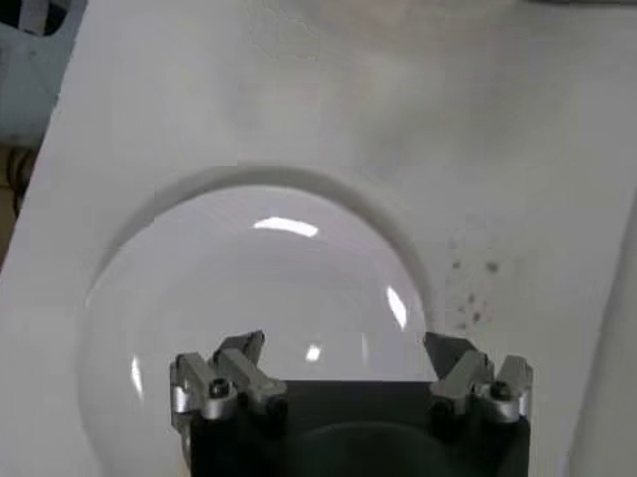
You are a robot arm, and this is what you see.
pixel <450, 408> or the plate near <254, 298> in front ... Pixel <450, 408>.
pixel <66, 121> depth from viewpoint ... 38.3 cm.
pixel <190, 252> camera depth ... 38.9 cm.
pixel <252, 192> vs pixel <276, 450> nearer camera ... Pixel <276, 450>.
